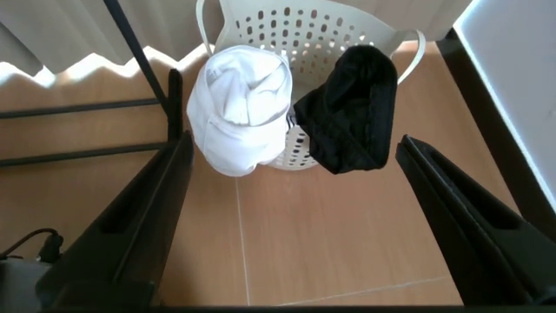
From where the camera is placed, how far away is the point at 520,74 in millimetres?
813

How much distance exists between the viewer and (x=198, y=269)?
0.718 m

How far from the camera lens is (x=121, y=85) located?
0.955m

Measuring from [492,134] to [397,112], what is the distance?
30.0 centimetres

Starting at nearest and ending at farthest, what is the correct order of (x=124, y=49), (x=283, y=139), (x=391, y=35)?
1. (x=283, y=139)
2. (x=391, y=35)
3. (x=124, y=49)

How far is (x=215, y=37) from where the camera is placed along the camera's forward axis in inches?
37.30

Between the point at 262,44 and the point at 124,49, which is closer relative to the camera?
the point at 262,44

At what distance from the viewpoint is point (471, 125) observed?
0.946m

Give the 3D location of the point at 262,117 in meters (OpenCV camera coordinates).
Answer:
(-0.026, -0.071, 0.513)

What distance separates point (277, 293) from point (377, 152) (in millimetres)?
442

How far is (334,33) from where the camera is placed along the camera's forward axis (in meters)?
0.754

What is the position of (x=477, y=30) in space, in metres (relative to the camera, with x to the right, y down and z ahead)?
(0.664, -0.419, 0.935)

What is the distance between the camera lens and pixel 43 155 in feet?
2.721

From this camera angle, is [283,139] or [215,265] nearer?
[283,139]

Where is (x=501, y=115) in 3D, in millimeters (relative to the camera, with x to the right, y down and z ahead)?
(697, -131, 876)

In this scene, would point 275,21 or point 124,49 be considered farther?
point 124,49

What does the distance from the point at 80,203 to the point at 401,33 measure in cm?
91.1

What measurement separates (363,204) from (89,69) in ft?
3.316

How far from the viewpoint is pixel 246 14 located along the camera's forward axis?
69.1 cm

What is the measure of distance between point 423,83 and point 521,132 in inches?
12.95

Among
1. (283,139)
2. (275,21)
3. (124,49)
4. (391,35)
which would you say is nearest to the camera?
(283,139)

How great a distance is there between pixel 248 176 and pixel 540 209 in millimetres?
825

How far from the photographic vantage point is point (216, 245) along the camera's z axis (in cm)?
74.4
